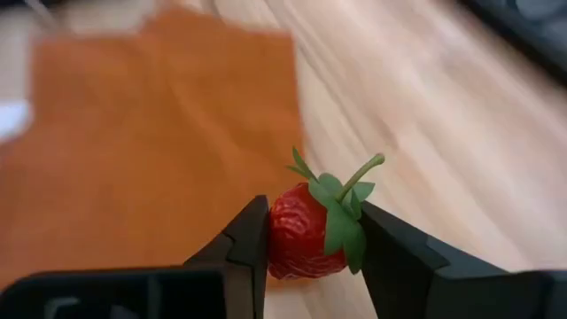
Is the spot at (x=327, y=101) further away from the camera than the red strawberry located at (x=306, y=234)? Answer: yes
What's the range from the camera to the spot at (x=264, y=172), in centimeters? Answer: 21.8
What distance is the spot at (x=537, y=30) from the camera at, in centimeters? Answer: 26.9
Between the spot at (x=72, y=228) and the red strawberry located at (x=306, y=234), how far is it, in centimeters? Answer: 18.2
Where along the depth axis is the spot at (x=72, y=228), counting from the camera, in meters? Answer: 0.192
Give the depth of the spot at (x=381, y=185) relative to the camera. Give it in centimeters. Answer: 21.6
